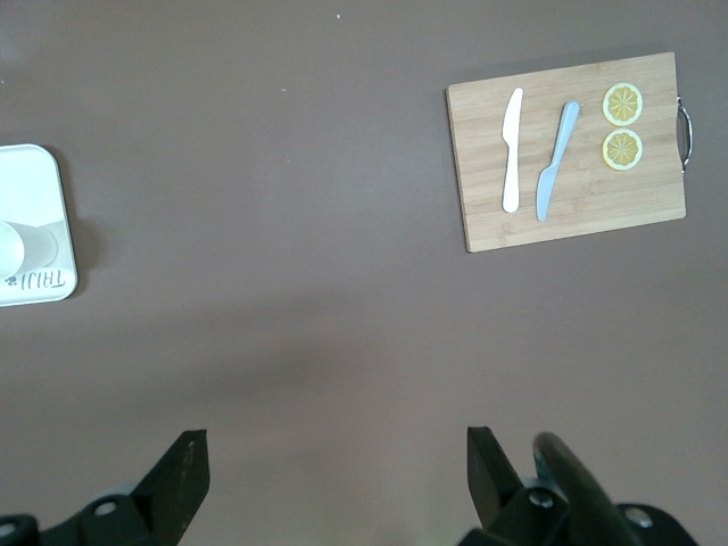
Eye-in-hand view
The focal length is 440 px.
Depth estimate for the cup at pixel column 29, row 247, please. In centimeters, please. 56.6 centimeters
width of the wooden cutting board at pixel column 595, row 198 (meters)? 0.334 meters
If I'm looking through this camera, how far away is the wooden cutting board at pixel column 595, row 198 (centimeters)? 64.8 centimeters
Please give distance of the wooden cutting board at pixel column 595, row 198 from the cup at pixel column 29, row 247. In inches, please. 30.9 inches
